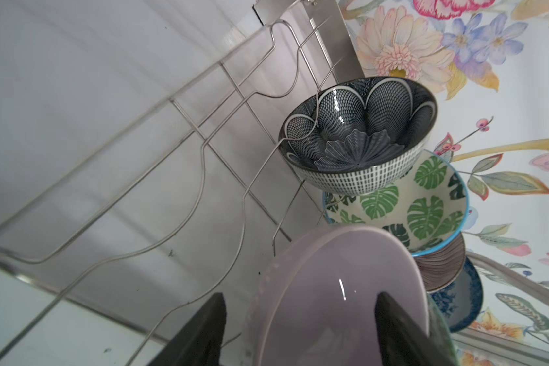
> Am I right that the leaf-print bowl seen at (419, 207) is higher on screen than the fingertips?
yes
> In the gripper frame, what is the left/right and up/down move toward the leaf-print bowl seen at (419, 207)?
11.7 cm right, 2.9 cm down
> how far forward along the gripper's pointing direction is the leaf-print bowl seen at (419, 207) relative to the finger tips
11.2 cm
